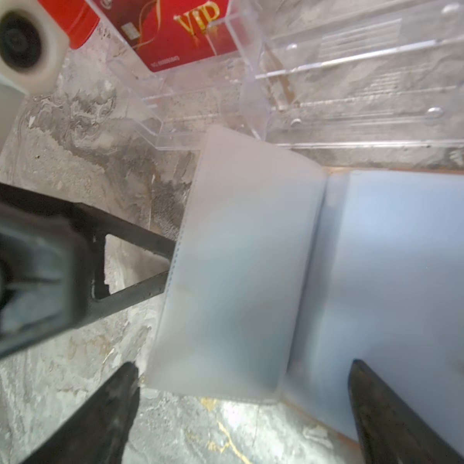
Report the horizontal and vertical correction that brings the gripper in line with the red credit card at (177,31).
Left 1.6 inches, up 4.6 inches.
Checking: how far is the red credit card at (177,31) from my camera right now?
5.9 inches.
